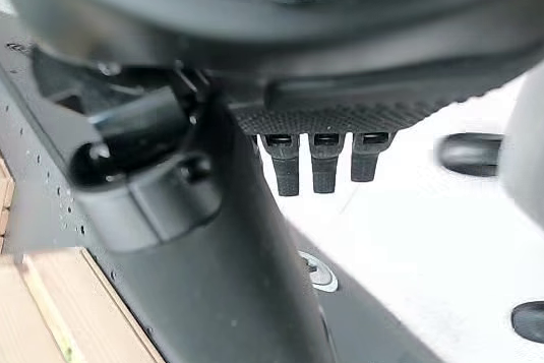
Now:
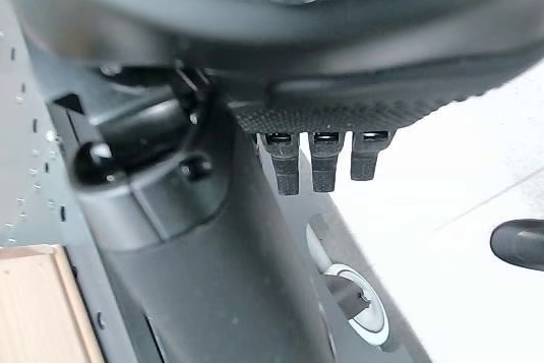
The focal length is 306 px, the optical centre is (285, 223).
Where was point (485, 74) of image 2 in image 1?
on the gripper
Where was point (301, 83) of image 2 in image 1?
on the gripper
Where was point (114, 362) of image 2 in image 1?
[124, 290]
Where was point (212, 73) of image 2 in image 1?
on the gripper
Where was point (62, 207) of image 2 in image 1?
[81, 228]
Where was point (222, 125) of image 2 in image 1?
on the gripper
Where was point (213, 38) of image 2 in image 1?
on the gripper
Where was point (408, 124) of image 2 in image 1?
on the gripper
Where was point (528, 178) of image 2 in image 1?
hidden
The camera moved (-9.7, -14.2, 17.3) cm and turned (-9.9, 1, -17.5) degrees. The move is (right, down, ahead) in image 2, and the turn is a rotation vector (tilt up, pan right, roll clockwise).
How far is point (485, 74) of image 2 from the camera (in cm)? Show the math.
In image 1: it moves with the camera, so can't triangulate
Estimated depth ≈ 5.4 cm
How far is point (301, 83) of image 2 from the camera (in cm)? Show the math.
In image 1: it moves with the camera, so can't triangulate
Estimated depth ≈ 5.4 cm
